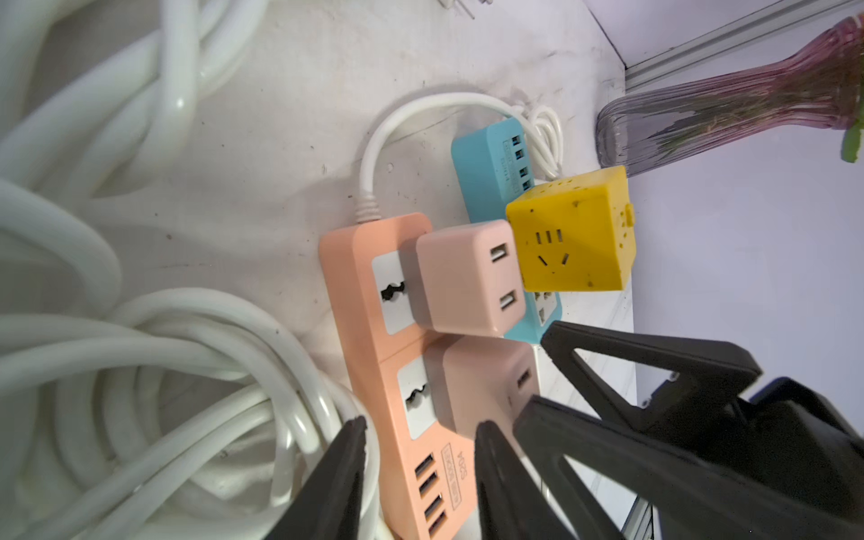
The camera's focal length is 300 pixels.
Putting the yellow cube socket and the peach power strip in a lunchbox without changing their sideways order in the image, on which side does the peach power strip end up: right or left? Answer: Left.
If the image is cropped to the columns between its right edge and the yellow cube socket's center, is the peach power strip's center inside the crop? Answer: No.
